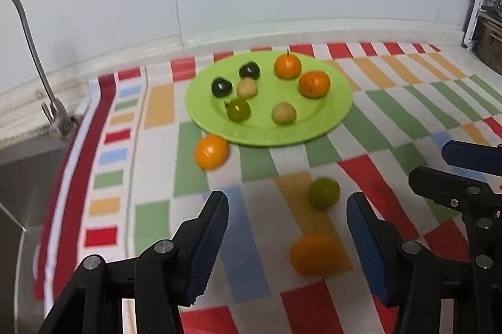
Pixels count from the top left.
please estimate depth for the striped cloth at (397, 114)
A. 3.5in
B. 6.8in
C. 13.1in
C
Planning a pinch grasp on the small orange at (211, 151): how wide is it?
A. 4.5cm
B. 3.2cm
B
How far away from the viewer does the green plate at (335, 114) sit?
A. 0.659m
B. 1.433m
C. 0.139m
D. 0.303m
D
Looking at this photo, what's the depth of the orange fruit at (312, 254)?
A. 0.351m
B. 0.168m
B
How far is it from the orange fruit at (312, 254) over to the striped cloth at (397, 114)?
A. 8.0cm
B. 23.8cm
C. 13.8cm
B
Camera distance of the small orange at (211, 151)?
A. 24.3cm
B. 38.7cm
A
